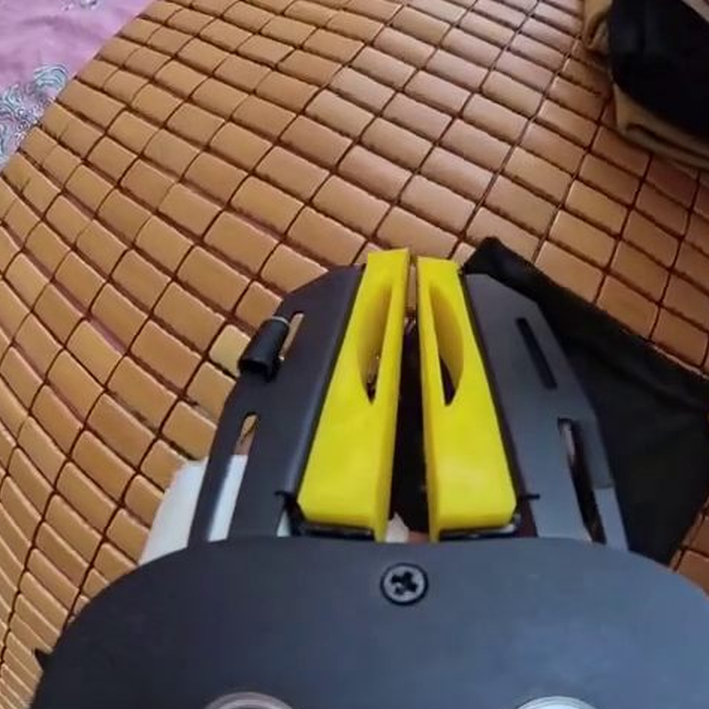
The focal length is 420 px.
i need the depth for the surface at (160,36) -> 0.225m.
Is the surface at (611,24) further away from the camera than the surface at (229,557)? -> Yes.
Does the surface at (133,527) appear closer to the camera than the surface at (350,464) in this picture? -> No.
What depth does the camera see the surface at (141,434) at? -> 0.197m.
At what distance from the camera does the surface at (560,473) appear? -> 0.067m.
